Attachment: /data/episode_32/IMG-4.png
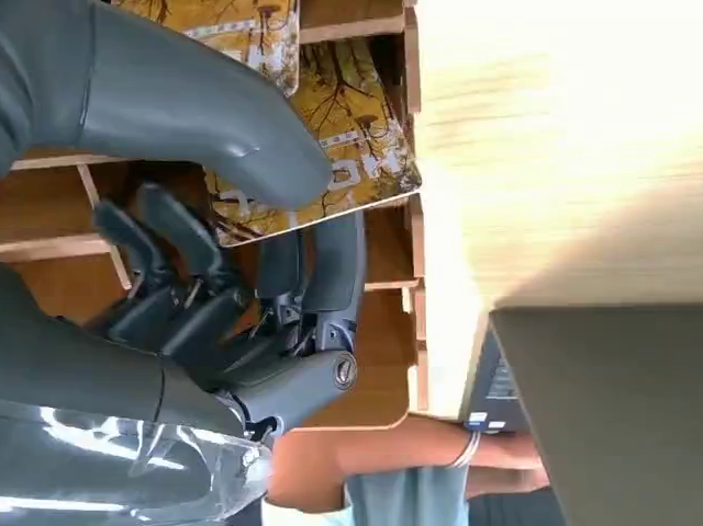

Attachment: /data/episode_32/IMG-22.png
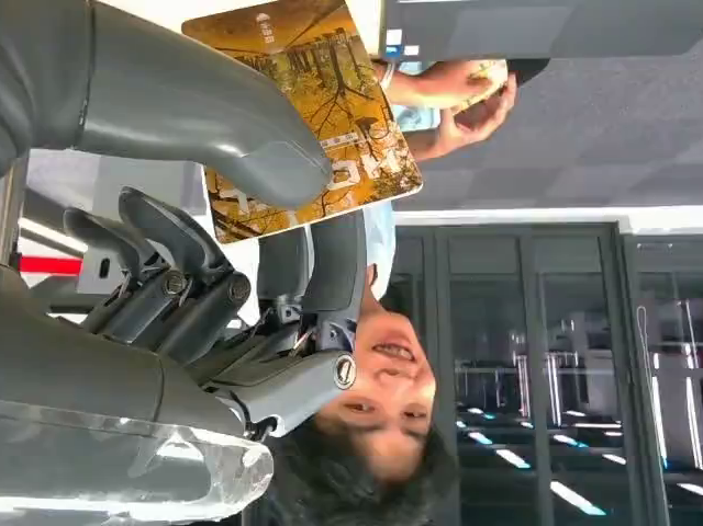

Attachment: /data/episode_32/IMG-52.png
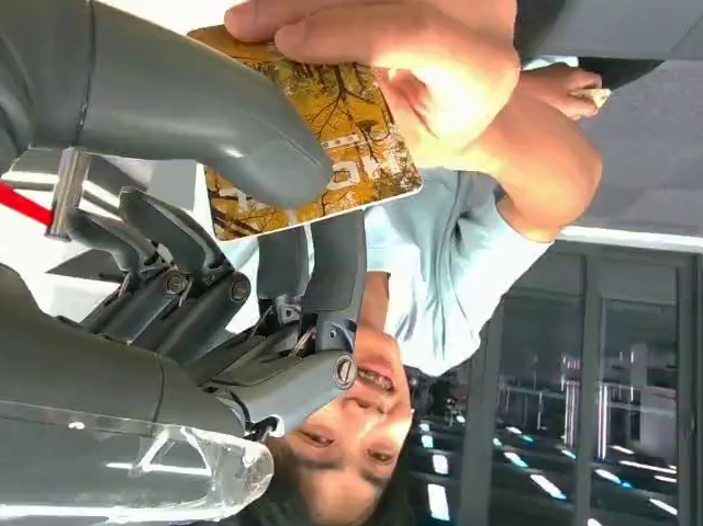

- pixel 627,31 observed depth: 492 mm.
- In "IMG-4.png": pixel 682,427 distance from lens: 255 mm.
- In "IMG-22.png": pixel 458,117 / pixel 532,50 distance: 187 mm.
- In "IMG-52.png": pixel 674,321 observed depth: 3344 mm.
